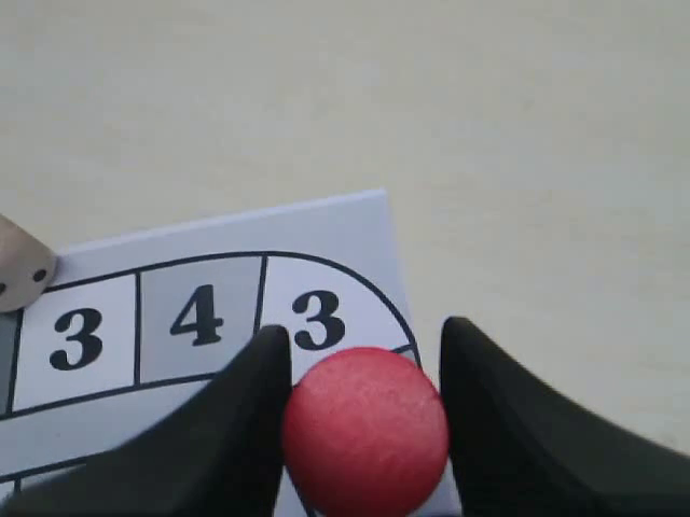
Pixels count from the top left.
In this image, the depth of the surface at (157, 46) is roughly 26.6 centimetres.
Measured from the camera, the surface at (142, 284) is 20.8 centimetres away.
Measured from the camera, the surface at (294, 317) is 19.8 centimetres away.
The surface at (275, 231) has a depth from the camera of 21.4 centimetres.
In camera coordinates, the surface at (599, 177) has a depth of 21.5 centimetres.
